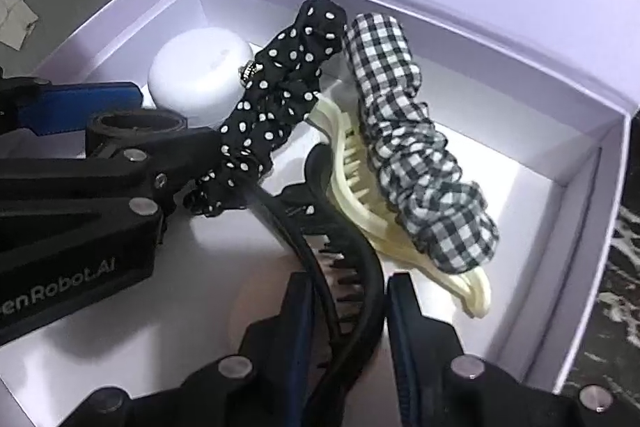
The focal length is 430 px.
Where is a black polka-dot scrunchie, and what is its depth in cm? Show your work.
Location: (276, 103)
Endpoints: (191, 213), (336, 3)
Size in the image = √((336 − 191)² + (213 − 3)²) = 255 px
Actual size ≈ 10.1 cm
Distance = focal length × actual size / size in the image = 430 × 10.1 / 255 = 17.0 cm
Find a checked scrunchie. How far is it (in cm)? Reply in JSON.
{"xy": [415, 166], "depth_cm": 12.1}
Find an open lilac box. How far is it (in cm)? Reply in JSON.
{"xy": [582, 221], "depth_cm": 13.1}
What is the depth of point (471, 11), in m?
0.142
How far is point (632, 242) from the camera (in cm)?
16.2
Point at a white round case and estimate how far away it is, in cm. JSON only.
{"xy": [199, 72], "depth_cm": 16.6}
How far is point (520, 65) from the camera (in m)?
0.141
